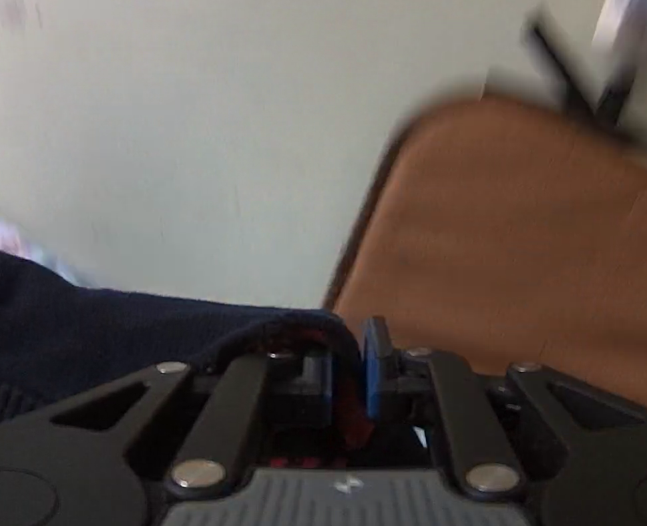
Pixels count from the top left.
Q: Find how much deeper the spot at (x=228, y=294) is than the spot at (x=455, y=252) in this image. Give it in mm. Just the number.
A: 80
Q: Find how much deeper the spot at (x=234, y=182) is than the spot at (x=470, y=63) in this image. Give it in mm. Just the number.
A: 73
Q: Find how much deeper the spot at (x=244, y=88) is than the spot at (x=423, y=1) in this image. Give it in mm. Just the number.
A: 51
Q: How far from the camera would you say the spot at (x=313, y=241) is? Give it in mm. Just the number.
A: 398
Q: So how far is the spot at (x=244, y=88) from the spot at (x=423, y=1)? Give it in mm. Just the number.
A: 151
